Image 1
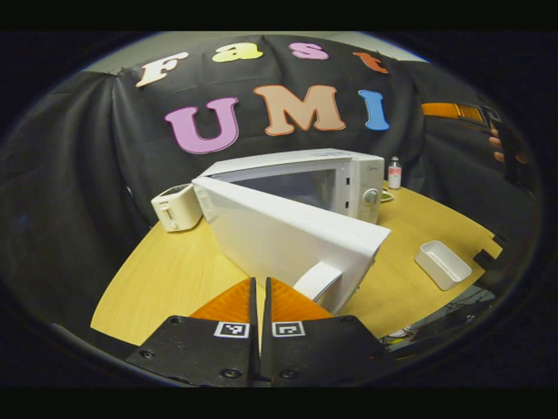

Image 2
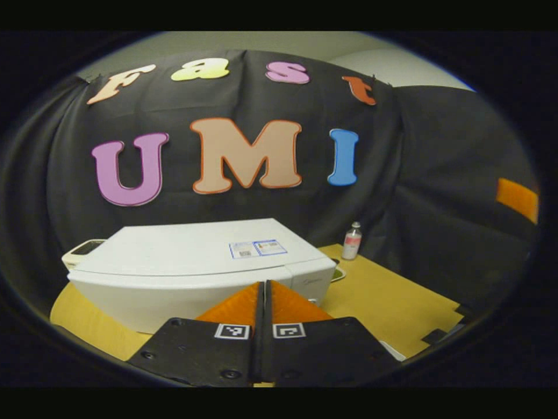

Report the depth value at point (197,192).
Point (197,192) sits about 0.593m away.
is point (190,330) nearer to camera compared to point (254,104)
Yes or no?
yes
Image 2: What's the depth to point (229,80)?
About 0.522m from the camera.
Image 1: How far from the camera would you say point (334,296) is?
It's roughly 0.156m from the lens.
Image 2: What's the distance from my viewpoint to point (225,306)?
It's 0.099m away.
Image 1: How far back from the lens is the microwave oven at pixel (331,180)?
That's 0.427m.
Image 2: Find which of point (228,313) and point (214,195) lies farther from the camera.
I think point (214,195).
